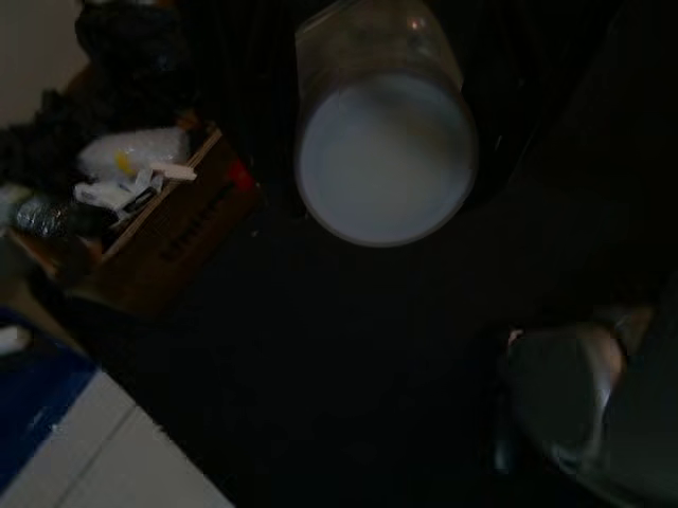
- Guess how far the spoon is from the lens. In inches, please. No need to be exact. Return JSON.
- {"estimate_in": null}
